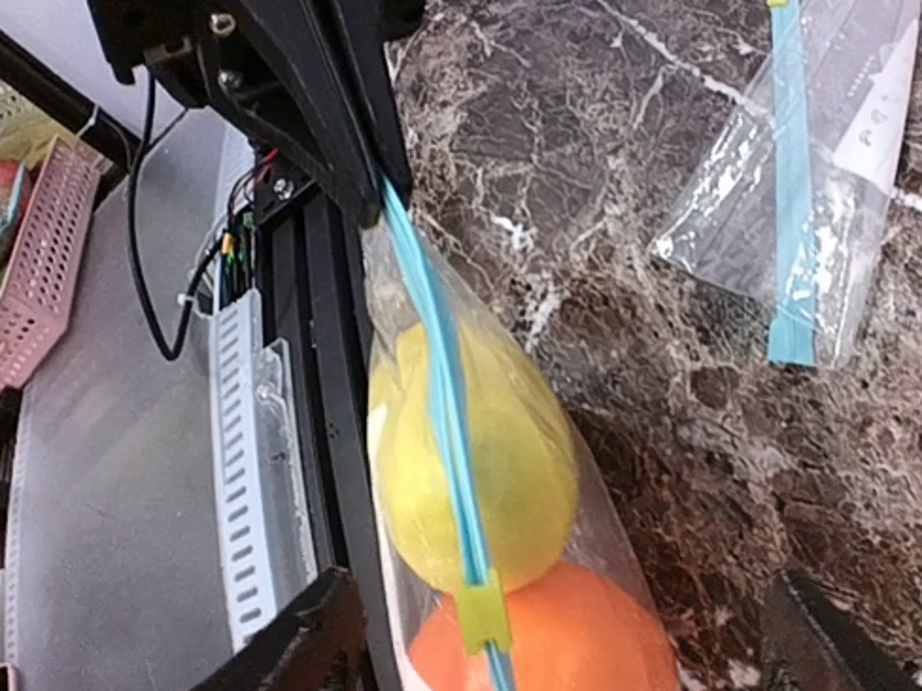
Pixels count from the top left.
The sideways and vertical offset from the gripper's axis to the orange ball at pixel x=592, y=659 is 6 millimetres right and 37 millimetres down.
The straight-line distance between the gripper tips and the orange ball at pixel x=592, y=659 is 39 millimetres.
